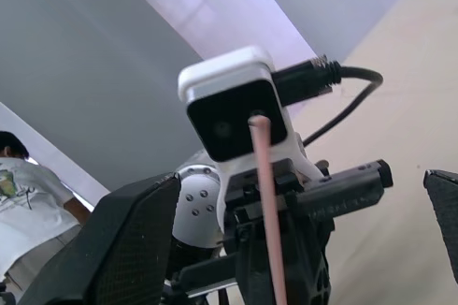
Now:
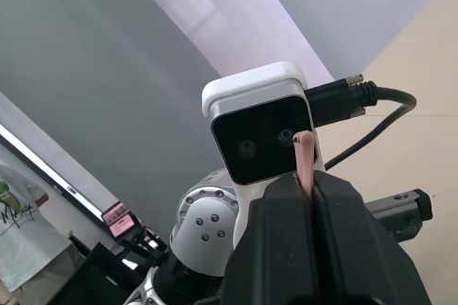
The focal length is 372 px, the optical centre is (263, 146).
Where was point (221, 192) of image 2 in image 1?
[208, 169]
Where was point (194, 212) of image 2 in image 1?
[184, 189]
